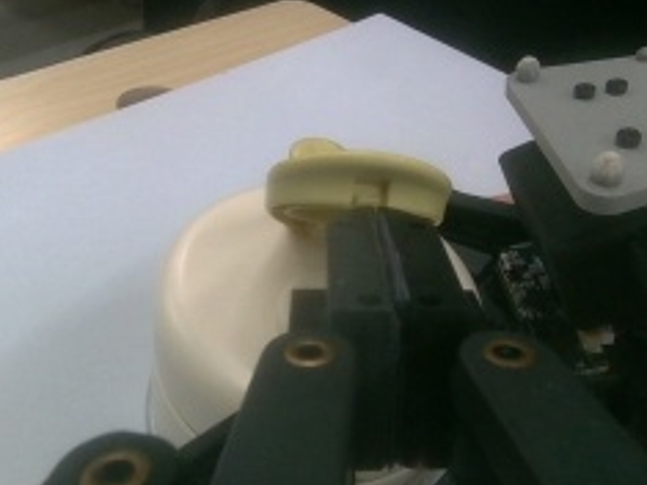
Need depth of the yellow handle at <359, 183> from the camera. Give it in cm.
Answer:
9.8 centimeters
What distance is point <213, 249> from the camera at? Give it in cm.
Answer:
13.1 centimeters
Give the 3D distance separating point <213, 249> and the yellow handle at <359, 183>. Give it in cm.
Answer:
4.6 centimeters
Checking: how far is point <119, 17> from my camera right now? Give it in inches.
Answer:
71.6 inches
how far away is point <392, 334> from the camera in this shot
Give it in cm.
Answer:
7.7 centimeters
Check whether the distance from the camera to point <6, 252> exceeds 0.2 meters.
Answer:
Yes
